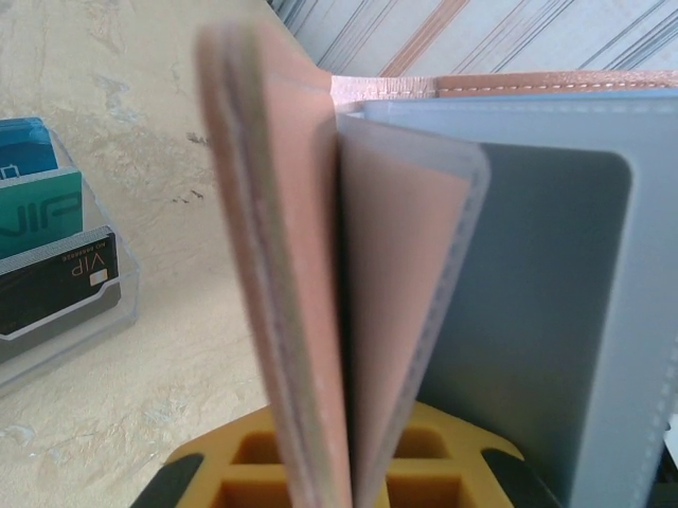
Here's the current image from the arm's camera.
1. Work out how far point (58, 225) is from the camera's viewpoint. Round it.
About 25 cm from the camera.
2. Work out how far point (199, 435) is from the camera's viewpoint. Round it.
About 27 cm from the camera.
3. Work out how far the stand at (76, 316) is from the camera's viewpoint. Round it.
About 25 cm from the camera.
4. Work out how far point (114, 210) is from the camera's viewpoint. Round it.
About 32 cm from the camera.
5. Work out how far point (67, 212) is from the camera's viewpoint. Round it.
About 25 cm from the camera.
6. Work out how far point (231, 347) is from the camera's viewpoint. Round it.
About 32 cm from the camera.
